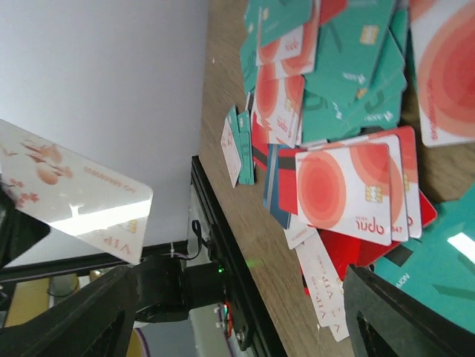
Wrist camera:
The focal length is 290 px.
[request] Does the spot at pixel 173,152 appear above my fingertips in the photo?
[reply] yep
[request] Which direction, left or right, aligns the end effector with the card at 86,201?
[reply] left
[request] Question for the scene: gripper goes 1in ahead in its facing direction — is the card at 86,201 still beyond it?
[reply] yep
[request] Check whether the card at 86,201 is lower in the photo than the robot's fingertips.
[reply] nope
